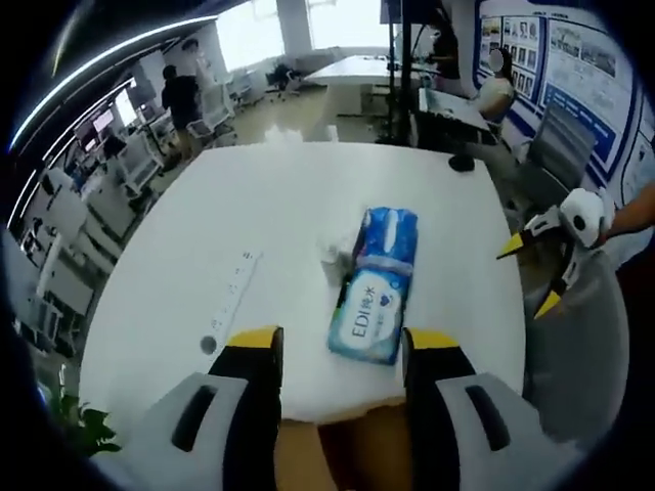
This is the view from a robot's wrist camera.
Operator: what's the real distance the spot at pixel [177, 223] to the lettered pack at [377, 286]
Answer in cm. Reply in plain English.
Robot: Roughly 61.3 cm.
Operator: I wonder if the spot at pixel [177, 223] is further away from the camera than the spot at pixel [397, 267]. Reply YES or NO.
Robot: YES.
Operator: If you measured straight from the spot at pixel [379, 98] to the white power strip at [233, 289] with a ruler, what would you get in cm? Reply in plain English.
Robot: Roughly 382.2 cm in a straight line.
Operator: What distance is the lettered pack at [377, 286] from the camera at in cm? Reply in plain English.
Robot: It's about 30.4 cm away.
Operator: Under 22 cm from the camera, the white power strip at [233, 289]? Reply YES or NO.
Robot: NO.
